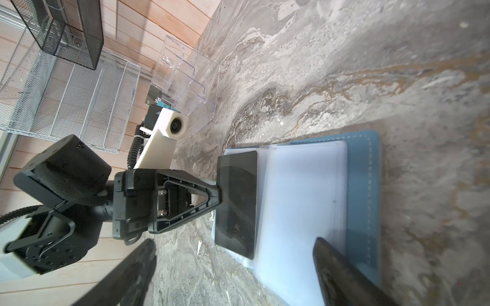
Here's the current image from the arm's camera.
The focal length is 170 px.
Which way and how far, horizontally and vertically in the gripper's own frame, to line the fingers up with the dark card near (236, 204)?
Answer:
Right 0.5 cm, down 3.1 cm
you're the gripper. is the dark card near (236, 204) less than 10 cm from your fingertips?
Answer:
Yep
